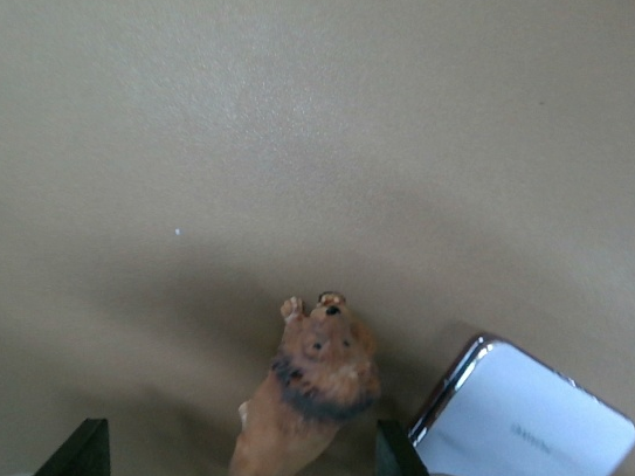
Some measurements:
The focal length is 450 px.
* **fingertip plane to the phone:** 3.0 cm
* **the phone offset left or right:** right 11.2 cm
